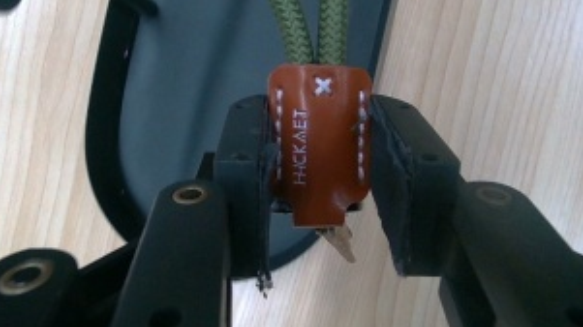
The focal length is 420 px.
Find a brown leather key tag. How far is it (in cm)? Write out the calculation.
Pixel: (318, 93)
Edges: (319, 66), (319, 227)
Size in pixels = 227 - 66 = 161 px
Actual size: about 4.1 cm
Distance from the camera = focal length * actual size / size in pixels = 420 * 4.1 / 161 = 10.7 cm
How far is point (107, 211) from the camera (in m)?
0.24
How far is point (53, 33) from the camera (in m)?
0.27
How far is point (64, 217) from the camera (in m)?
0.27
